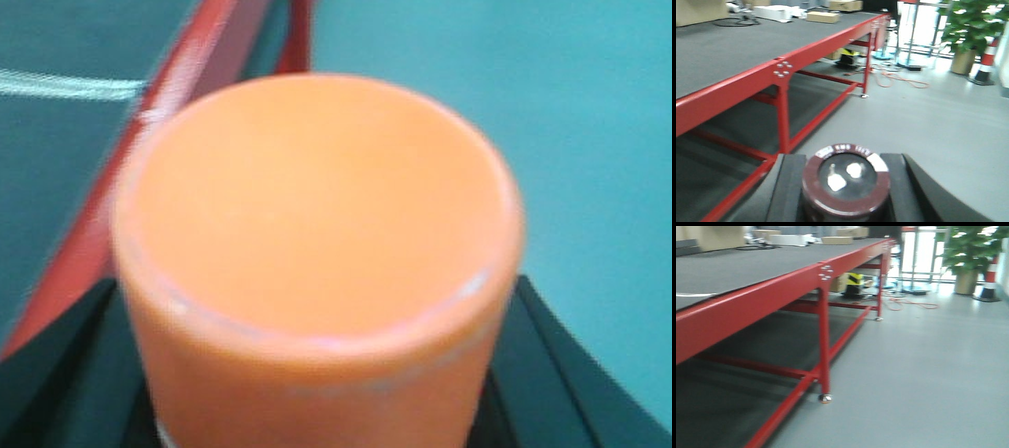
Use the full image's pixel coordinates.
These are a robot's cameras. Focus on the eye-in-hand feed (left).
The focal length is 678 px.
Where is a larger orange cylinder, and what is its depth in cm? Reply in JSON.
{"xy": [316, 226], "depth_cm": 8.0}
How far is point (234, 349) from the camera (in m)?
0.069
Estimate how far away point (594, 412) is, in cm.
7.9
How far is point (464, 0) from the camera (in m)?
2.162
